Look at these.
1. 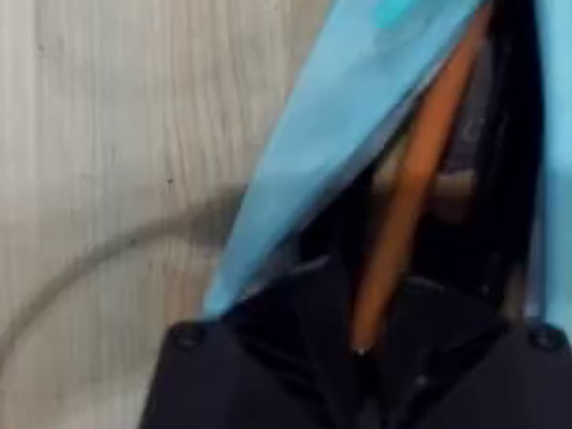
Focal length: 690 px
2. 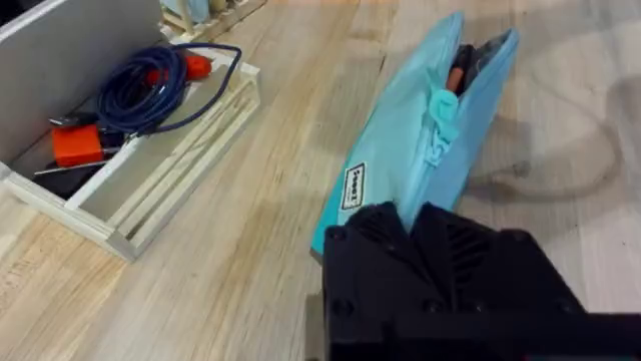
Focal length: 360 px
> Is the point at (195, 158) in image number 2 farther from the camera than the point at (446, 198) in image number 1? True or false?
true
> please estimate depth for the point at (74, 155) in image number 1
10.3 inches
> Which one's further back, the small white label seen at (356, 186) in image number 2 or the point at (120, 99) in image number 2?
the point at (120, 99) in image number 2
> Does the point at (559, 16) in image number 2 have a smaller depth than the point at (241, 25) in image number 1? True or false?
false
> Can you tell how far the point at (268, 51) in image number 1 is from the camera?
10.1 inches
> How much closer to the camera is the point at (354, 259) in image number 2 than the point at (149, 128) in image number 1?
5.2 inches
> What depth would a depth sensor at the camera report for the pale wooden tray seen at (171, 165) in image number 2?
11.0 inches
